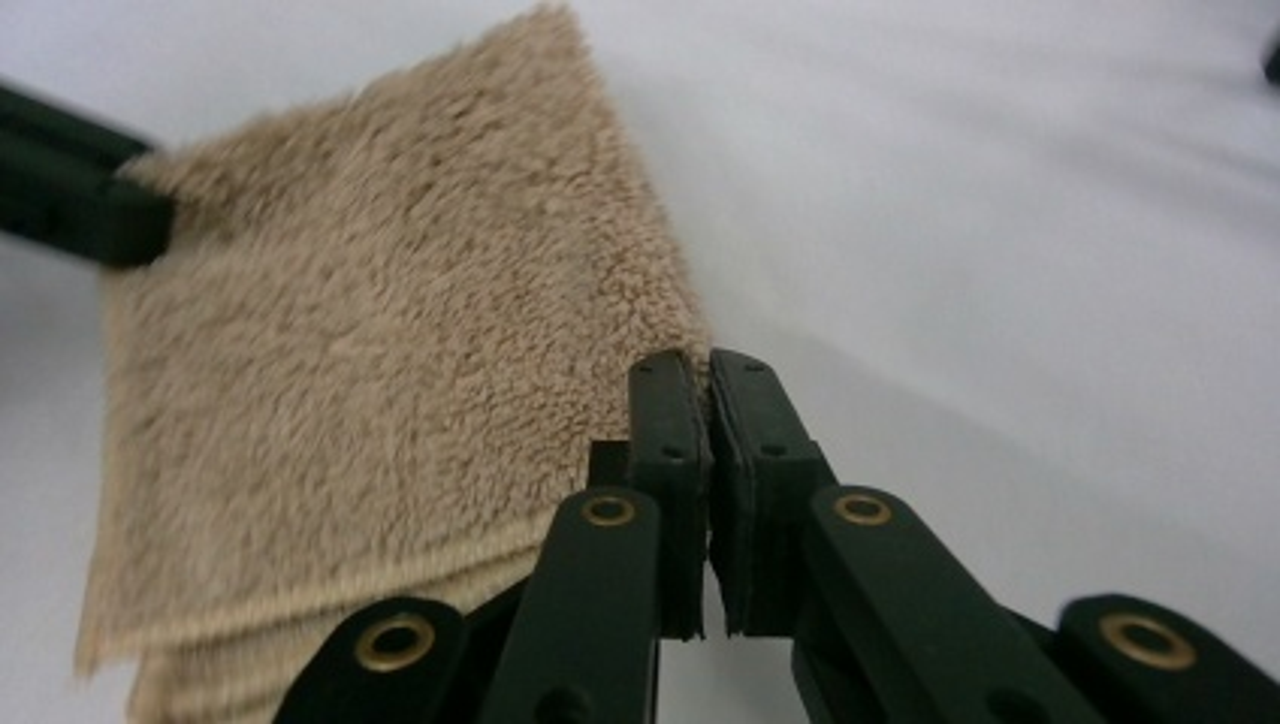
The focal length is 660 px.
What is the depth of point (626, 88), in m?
0.188
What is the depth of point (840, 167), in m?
0.160
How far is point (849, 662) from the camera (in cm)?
6.4
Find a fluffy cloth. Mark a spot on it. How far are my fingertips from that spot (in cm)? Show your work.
Where the fingertips would meet: at (690, 399), depth ~ 11.2 cm
Fluffy cloth: at (415, 288), depth ~ 14.8 cm
Forward = object depth - fingertip depth = 14.8 - 11.2 = 3.6 cm
Right of the fingertips ~ -5.9 cm
Down from the fingertips ~ -2.3 cm
Distance = sqrt(forward**2 + right**2 + down**2) = sqrt(3.6**2 + (-5.9)**2 + (-2.3)**2) = 7.3 cm
